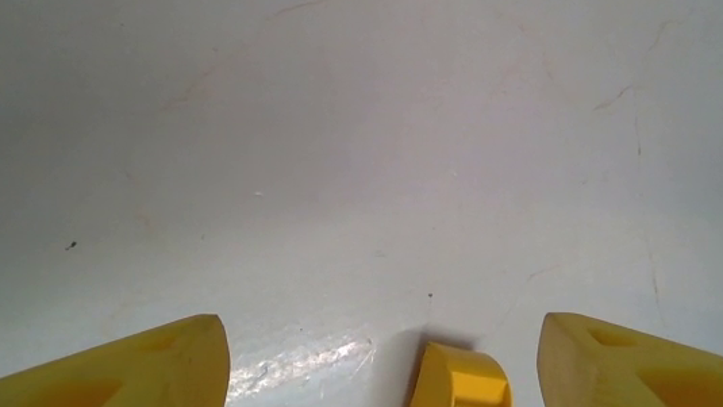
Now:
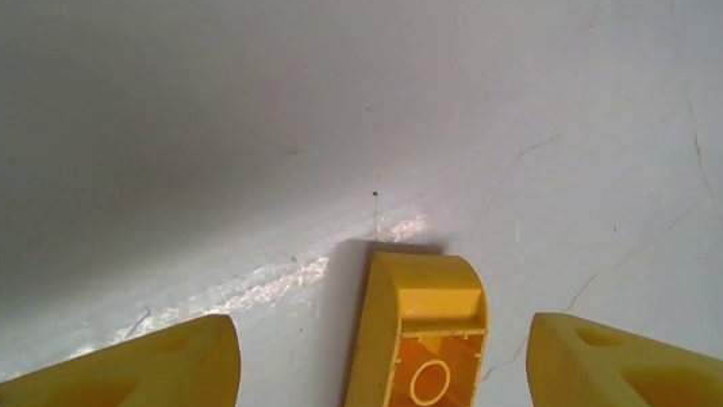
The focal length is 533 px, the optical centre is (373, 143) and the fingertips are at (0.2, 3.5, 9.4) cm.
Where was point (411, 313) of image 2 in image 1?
[458, 393]
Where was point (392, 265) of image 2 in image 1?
[444, 352]
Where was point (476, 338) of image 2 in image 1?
out of view
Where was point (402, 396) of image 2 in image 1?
out of view
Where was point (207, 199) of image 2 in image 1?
[319, 284]
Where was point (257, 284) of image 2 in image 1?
[342, 358]
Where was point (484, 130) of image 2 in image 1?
[508, 254]
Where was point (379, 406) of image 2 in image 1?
out of view
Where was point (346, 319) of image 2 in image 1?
[399, 398]
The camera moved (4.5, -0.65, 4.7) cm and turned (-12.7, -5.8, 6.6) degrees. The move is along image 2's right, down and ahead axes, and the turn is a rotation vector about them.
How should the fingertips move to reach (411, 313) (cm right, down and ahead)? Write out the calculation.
In image 1: (458, 393)
Lens distortion: small
Without the rotation = (458, 393) rotated by (12.7, 5.8, -6.6) degrees = (527, 251)
Parallax in x = 527 − 411 = 116 px
Pixels from centre = 527 − 373 = 154 px
Depth = (focal length × move right − pixels from centre × move ahead) ÷ parallax = (533 × 4.5 − 154 × 4.7) ÷ 116 = (2398.5 − 723.8) ÷ 116 = 1674.7 ÷ 116 = 14.4 cm
Right of the camera = (x − centre x) × depth ÷ focal length = (411 − 373) × 14.4 ÷ 533 = 1.0 cm
Down from the camera = (y − centre y) × depth ÷ focal length = (313 − 143) × 14.4 ÷ 533 = 4.6 cm
From the fingertips = (right, down, depth) − fingertips = (1.0, 4.6, 14.4) − (0.2, 3.5, 9.4) = (0.8, 1.1, 5.0) cm
If I closed now, would that point be between the fingertips? no
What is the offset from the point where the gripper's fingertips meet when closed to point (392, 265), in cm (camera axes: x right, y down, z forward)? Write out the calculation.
In image 1: (444, 352)
Lens distortion: small
Without the rotation = (444, 352) rotated by (12.7, 5.8, -6.6) degrees = (510, 216)
Parallax in x = 510 − 392 = 118 px
Pixels from centre = 510 − 373 = 137 px
Depth = (focal length × move right − pixels from centre × move ahead) ÷ parallax = (533 × 4.5 − 137 × 4.7) ÷ 118 = (2398.5 − 643.9) ÷ 118 = 1754.6 ÷ 118 = 14.9 cm
Right of the camera = (x − centre x) × depth ÷ focal length = (392 − 373) × 14.9 ÷ 533 = 0.5 cm
Down from the camera = (y − centre y) × depth ÷ focal length = (265 − 143) × 14.9 ÷ 533 = 3.4 cm
From the fingertips = (right, down, depth) − fingertips = (0.5, 3.4, 14.9) − (0.2, 3.5, 9.4) = (0.3, -0.1, 5.5) cm
If I closed now, would that point be between the fingertips? no
